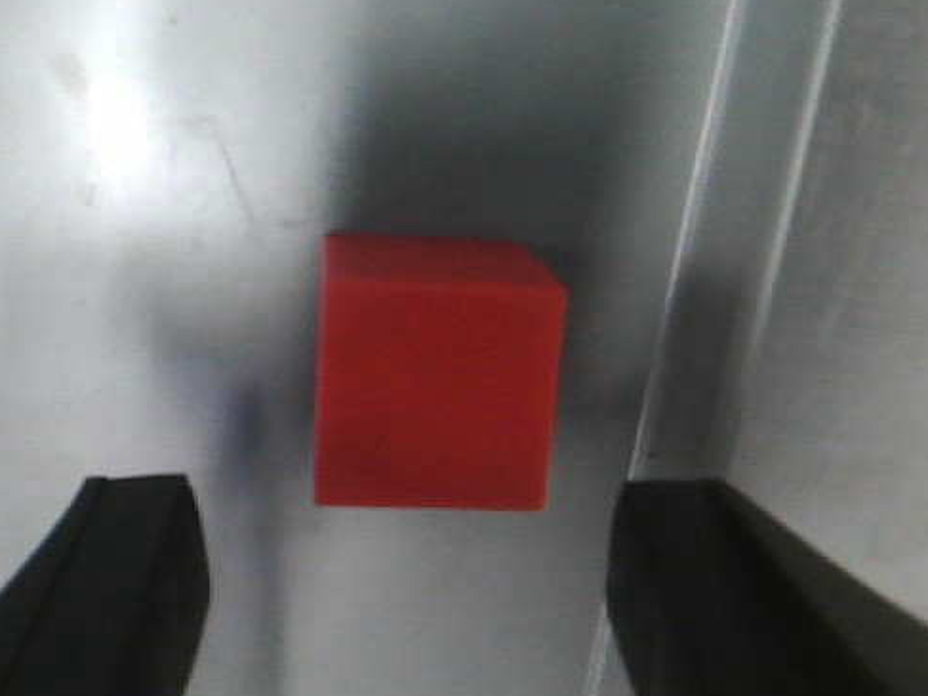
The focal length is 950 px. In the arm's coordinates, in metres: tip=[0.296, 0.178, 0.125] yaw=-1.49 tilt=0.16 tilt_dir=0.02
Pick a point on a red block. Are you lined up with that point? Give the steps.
Red block: pixel (443, 328)
Spot straight below the gripper: (386, 489)
Error right in the image ≈ 0.007 m
Error up in the image ≈ 0.023 m
Image right, in the arm's axes = (cos(yaw), sin(yaw)) = (cos(-1.49), sin(-1.49)) = (0.081, -0.997)
Image up, in the arm's axes = (-sin(yaw), cos(yaw)) = (0.997, 0.081)
Move = error right × image right + error up × image up = 0.007 × (0.081, -0.997) + 0.023 × (0.997, 0.081) = (0.023, -0.005) m
New position = tip + move = (0.296, 0.178) + (0.023, -0.005) = (0.319, 0.173) m
Length of the move = √(0.023² + (-0.005)²) = 0.024 m
Lined up (within 0.02 m)? 0.024 ≥ 0.02, so no
